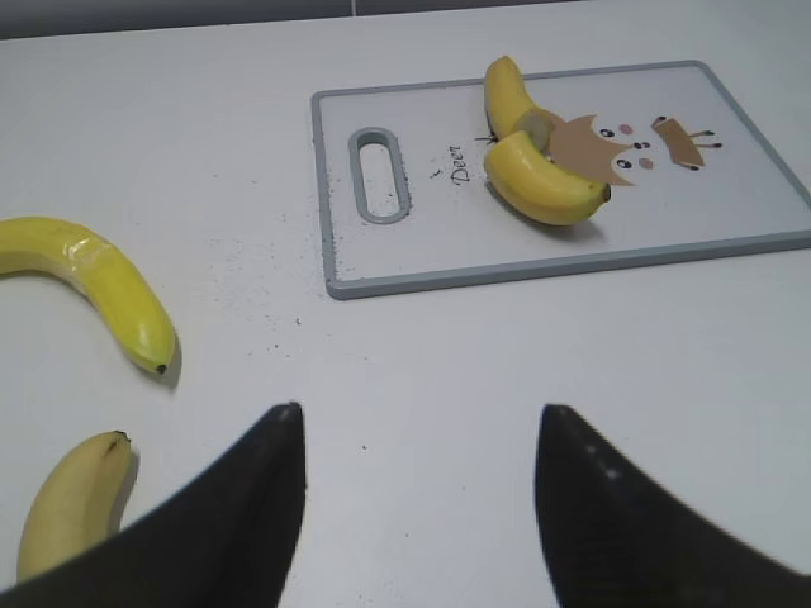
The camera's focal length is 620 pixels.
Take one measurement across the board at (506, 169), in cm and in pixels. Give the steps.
Actual span ≈ 35.0 cm
Opposite edges: (318, 190), (767, 140)
Span in pixels = √((767 - 318)² + (190 - 140)²) = 452 px
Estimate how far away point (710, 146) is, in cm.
49.0
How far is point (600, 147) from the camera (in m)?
0.491
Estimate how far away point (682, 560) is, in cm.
7.0
